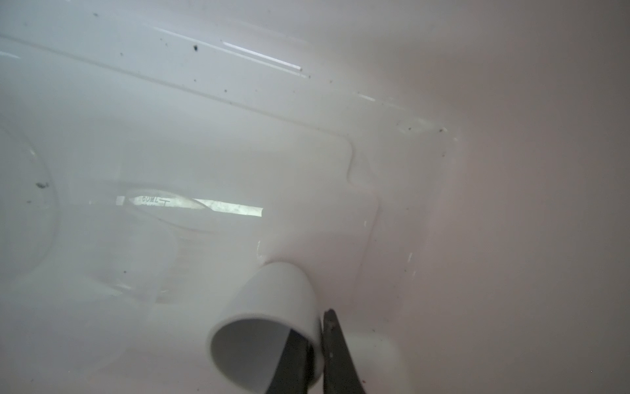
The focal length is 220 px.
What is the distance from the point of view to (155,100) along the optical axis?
10.1 centimetres

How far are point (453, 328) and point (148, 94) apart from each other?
19.9cm

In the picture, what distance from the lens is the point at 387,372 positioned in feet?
0.443

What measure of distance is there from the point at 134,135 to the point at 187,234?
0.165ft

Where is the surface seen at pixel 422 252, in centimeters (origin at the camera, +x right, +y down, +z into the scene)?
(6.0, 2.8, 12.1)

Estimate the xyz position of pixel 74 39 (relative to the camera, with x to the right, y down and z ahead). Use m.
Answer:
(-0.103, -0.064, 0.095)

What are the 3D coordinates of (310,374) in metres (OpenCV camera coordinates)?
(-0.001, 0.058, 0.077)

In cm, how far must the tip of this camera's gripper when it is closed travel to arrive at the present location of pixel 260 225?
5.0

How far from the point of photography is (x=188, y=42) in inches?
3.82

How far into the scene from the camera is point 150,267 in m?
0.117

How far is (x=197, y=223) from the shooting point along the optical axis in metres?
0.114

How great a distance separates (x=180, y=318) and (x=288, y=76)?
0.133 metres

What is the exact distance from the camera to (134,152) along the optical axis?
106 millimetres

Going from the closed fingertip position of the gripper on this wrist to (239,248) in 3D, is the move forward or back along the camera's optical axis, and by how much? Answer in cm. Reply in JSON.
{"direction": "forward", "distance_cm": 2.3}

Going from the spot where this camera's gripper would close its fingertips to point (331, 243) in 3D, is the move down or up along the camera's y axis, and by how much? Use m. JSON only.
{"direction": "up", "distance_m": 0.028}

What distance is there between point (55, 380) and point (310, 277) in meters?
0.162

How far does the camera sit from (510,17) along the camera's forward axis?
0.331 ft

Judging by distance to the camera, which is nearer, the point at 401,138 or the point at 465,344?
the point at 401,138

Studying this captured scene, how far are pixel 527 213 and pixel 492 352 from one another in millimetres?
82

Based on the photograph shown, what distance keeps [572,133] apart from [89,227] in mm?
249

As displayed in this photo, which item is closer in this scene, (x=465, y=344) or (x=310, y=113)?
(x=310, y=113)

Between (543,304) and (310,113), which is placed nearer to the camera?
(310,113)

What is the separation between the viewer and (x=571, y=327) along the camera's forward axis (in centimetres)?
13.3

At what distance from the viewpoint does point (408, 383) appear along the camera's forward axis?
0.137m

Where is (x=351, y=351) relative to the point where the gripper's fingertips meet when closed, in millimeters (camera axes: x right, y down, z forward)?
(24, 35, 37)
